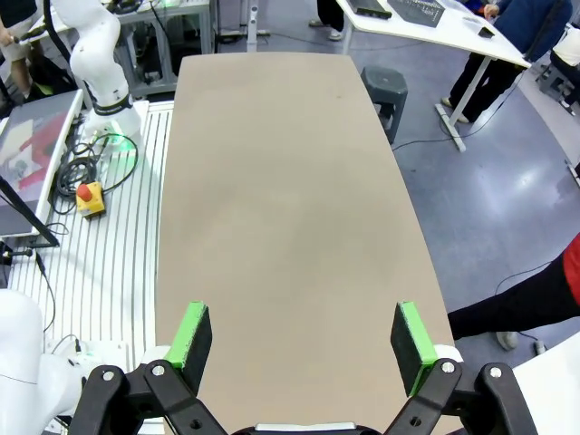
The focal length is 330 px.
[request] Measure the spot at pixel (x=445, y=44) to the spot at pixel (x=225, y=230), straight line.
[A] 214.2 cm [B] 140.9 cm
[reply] [B] 140.9 cm
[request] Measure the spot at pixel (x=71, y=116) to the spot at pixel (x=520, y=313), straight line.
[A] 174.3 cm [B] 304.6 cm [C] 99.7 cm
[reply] [A] 174.3 cm
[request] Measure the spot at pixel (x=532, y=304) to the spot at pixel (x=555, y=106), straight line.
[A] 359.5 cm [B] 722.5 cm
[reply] [A] 359.5 cm
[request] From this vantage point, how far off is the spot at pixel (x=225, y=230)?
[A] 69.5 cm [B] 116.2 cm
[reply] [A] 69.5 cm
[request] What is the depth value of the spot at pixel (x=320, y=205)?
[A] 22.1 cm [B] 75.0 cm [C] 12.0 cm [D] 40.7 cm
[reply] [B] 75.0 cm
